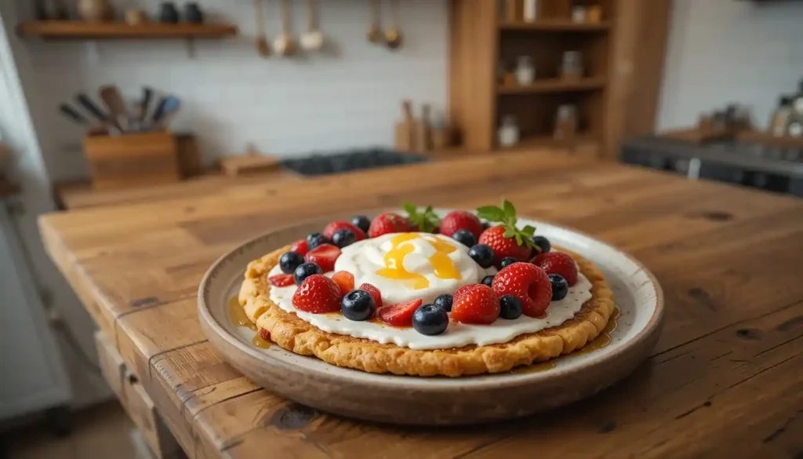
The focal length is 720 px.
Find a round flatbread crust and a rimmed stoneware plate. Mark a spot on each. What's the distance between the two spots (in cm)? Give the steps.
Round flatbread crust: pixel (423, 358), depth ≈ 39.8 cm
Rimmed stoneware plate: pixel (436, 390), depth ≈ 36.7 cm
Gap across the image ≈ 1.2 cm
Depth gap = 39.8 - 36.7 = 3.1 cm
Distance = √(gap across the image² + depth gap²) = √(1.2² + 3.1²) = 3.3 cm
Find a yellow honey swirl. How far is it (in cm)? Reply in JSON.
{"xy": [408, 249], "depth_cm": 49.1}
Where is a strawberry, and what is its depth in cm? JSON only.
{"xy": [525, 287], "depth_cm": 44.7}
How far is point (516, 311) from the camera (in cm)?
43.9
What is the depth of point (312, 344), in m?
0.42
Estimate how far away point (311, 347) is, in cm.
41.9
